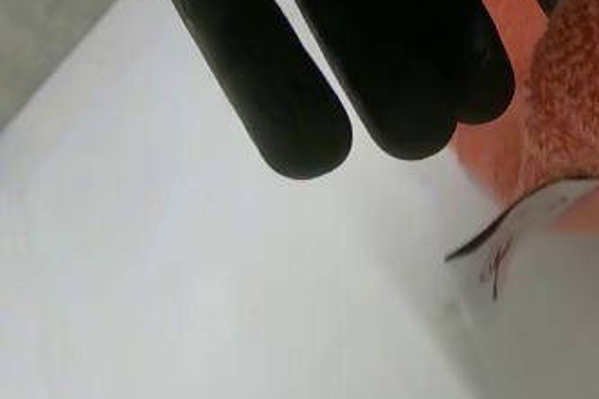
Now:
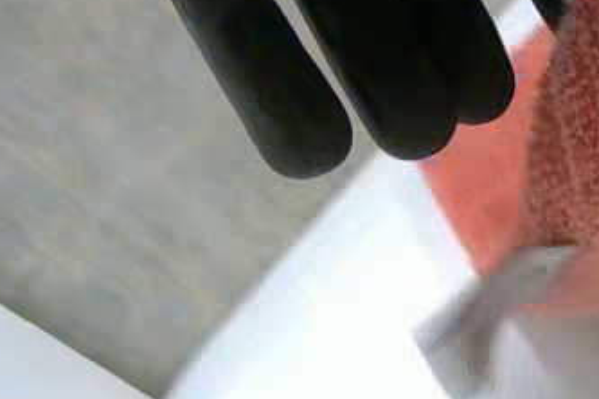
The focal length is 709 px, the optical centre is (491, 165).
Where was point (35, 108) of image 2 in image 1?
out of view
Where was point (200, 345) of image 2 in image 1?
[0, 132]
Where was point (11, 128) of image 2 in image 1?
out of view
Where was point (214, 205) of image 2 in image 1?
out of view
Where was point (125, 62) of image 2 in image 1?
out of view
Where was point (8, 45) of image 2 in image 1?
out of view
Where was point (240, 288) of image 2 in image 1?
[34, 81]
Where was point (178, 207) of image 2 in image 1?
out of view
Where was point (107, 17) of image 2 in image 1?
out of view
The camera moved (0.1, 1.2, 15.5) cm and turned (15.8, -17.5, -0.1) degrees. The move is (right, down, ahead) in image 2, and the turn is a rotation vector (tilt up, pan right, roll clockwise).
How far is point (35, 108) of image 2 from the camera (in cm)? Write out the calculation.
In image 1: out of view, so can't triangulate
Depth by eye ≈ 51.9 cm
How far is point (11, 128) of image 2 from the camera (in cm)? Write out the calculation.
In image 1: out of view, so can't triangulate
Depth by eye ≈ 51.7 cm
